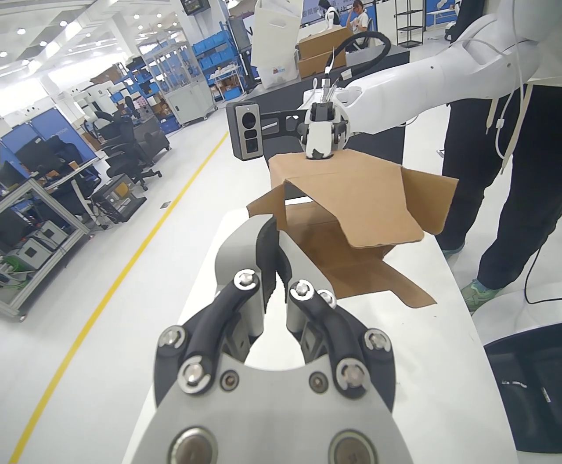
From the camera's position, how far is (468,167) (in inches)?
27.28

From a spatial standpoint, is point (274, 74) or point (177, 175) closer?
point (274, 74)

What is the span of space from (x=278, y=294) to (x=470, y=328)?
1.126 feet

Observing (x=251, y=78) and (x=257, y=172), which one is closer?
(x=257, y=172)

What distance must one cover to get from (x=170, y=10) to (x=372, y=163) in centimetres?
833.7

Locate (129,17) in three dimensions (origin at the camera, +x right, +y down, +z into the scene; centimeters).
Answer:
(-393.4, -588.1, 505.9)

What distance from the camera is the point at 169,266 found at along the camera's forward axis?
172.3 cm

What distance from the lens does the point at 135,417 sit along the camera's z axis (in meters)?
0.993

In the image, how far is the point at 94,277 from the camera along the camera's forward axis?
1.937 metres

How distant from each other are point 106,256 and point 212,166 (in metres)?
1.690

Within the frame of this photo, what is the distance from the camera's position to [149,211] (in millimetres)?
2591

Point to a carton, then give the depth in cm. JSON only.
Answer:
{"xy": [365, 197], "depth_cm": 11.9}

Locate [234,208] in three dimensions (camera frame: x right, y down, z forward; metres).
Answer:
(-0.386, -0.262, 2.053)

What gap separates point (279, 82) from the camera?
1015mm

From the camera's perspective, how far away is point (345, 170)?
142mm

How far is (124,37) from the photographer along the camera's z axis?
17.141ft

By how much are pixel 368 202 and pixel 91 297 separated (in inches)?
94.56

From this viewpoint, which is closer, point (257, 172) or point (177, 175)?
point (257, 172)
